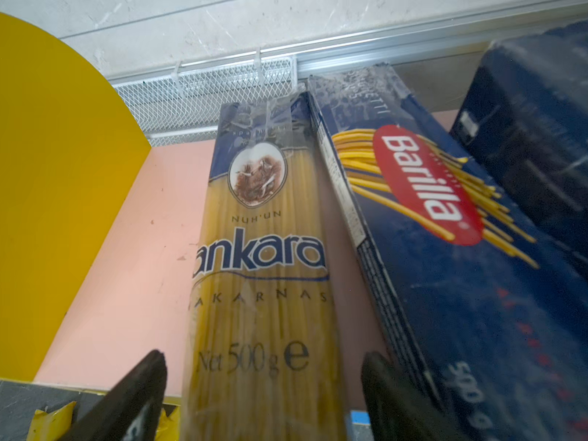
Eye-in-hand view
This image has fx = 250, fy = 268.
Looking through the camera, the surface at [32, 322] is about 4.9 inches away.
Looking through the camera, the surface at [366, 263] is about 4.9 inches away.
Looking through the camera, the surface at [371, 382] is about 3.6 inches away.
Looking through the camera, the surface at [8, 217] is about 4.6 inches away.
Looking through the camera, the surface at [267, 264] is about 4.8 inches away.
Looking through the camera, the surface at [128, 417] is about 2.4 inches away.
